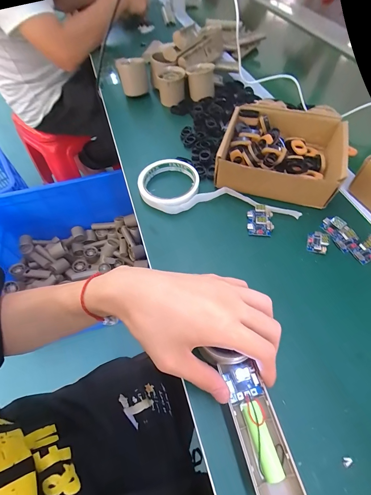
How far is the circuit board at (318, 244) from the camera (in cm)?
31.7
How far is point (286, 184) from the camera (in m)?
0.346
